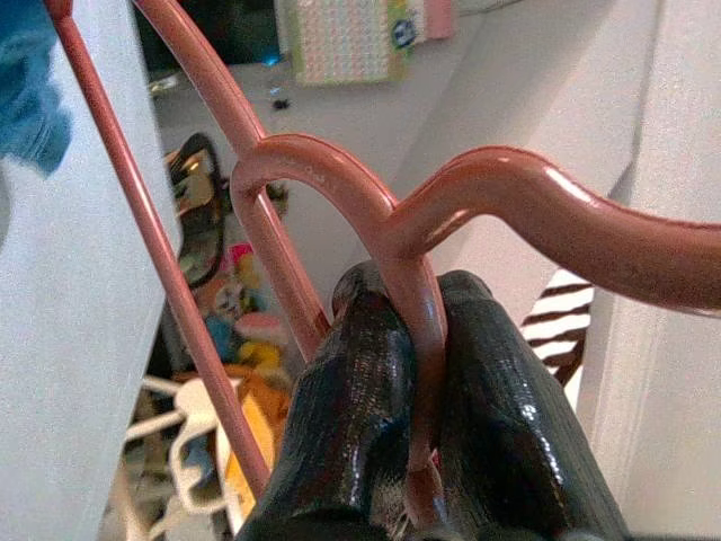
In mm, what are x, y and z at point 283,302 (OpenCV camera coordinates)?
(-17, 8, 102)

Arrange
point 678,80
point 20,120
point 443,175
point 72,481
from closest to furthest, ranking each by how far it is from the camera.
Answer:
point 443,175 < point 20,120 < point 72,481 < point 678,80

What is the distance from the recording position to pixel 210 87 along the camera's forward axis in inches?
3.71

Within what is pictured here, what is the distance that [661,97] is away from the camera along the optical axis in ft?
3.361

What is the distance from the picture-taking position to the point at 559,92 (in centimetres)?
105.1

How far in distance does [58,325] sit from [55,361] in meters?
0.025

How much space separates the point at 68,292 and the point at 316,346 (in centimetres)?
31.0

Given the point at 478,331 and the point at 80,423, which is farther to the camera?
the point at 80,423

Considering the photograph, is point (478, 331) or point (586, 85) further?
point (586, 85)

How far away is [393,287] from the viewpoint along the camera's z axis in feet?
0.237

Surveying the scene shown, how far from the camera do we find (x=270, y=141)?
0.083m

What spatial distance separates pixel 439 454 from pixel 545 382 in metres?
0.022

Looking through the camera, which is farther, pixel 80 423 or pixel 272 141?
pixel 80 423

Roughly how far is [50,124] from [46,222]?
110 millimetres

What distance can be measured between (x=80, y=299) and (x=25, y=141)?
162 millimetres

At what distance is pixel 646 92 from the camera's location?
104.3 cm

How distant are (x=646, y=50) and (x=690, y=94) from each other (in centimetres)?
14.2

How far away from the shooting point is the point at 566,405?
0.207 feet

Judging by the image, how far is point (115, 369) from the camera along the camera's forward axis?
409 millimetres

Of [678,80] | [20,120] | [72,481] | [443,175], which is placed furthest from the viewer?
[678,80]

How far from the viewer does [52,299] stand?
0.306m

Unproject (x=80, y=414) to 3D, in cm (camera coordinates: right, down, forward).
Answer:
(-19.8, 10.5, 32.2)

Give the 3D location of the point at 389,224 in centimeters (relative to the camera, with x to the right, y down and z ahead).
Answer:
(0.4, -0.6, 6.9)
